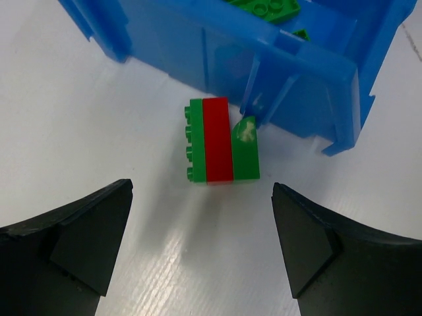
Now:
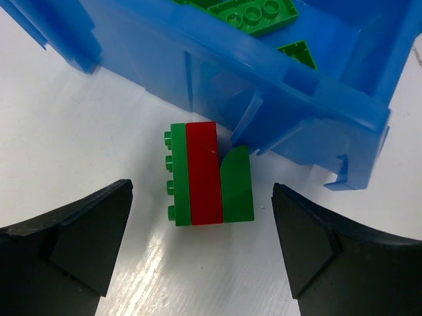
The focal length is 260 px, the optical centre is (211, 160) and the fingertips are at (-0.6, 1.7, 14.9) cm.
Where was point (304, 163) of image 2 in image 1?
[306, 135]
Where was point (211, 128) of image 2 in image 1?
[223, 102]
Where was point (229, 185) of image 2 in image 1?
[239, 149]
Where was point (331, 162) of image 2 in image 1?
[325, 128]
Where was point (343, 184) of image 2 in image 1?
[335, 146]
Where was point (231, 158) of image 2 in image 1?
[240, 126]
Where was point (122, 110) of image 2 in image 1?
[148, 93]
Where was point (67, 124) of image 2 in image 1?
[103, 105]
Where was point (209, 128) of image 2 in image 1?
[222, 102]
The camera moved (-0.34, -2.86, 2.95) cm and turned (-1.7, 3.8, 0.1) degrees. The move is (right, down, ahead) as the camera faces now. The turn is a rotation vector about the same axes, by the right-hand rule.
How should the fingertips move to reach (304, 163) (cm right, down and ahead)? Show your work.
Same point in image 1: (306, 135)
Lens distortion: small
Without the rotation = (306, 135) rotated by (1.7, -3.8, -0.1) degrees = (287, 128)
Shift in y = 128 - 163 = -35 px
Pixels from centre = 128 - 160 = -32 px
Depth = (focal length * move down - pixels from centre * move ahead) / shift = (260 * (-2.86) - (-32) * 2.95) / (-35) = (-743.6 - (-94.4)) / (-35) = -649.2 / (-35) = 18.5 cm
Right of the camera = (x - centre x) * depth / focal length = (304 - 211) * 18.5 / 260 = 6.6 cm
Down from the camera = (y - centre y) * depth / focal length = (163 - 160) * 18.5 / 260 = 0.2 cm
Offset = (right, down, depth) - fingertips = (6.6, 0.2, 18.5) - (-0.6, 1.7, 14.9) = (7.2, -1.5, 3.6) cm
Between the fingers? no
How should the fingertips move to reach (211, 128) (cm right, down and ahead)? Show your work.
Same point in image 1: (223, 102)
Lens distortion: small
Without the rotation = (223, 102) rotated by (1.7, -3.8, -0.1) degrees = (206, 94)
Shift in y = 94 - 128 = -34 px
Pixels from centre = 94 - 160 = -66 px
Depth = (focal length * move down - pixels from centre * move ahead) / shift = (260 * (-2.86) - (-66) * 2.95) / (-34) = (-743.6 - (-194.7)) / (-34) = -548.9 / (-34) = 16.1 cm
Right of the camera = (x - centre x) * depth / focal length = (211 - 211) * 16.1 / 260 = 0.0 cm
Down from the camera = (y - centre y) * depth / focal length = (128 - 160) * 16.1 / 260 = -2.0 cm
Offset = (right, down, depth) - fingertips = (0.0, -2.0, 16.1) - (-0.6, 1.7, 14.9) = (0.6, -3.7, 1.2) cm
Between the fingers? no
